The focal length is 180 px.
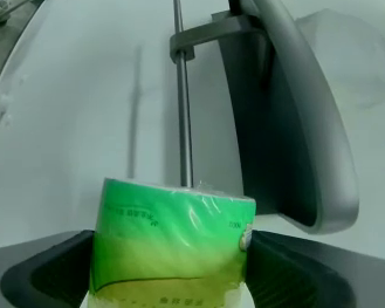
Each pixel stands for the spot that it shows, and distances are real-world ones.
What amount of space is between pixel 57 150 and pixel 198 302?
315mm

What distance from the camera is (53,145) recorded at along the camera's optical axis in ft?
0.863

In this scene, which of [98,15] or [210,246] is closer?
[210,246]

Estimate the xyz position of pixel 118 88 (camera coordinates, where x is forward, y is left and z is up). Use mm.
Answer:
(253, 115, 104)

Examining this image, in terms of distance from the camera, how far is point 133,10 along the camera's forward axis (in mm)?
307

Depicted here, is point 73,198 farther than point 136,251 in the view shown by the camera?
Yes

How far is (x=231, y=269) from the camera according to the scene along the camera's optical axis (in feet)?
0.221

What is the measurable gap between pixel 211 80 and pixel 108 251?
8.17 inches

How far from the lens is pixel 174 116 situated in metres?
0.216

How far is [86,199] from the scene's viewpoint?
0.219 meters

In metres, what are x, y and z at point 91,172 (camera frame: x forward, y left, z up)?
(0.227, 0.143, -0.028)

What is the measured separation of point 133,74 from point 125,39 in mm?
104

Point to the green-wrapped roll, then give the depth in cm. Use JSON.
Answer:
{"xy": [168, 235], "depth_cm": 6.2}

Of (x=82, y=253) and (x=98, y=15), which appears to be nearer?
(x=82, y=253)

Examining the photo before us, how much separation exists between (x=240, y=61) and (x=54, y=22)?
0.732 m

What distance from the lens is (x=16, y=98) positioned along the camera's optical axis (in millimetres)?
366

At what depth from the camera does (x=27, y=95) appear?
34.6cm

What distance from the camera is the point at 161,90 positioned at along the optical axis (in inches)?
9.07
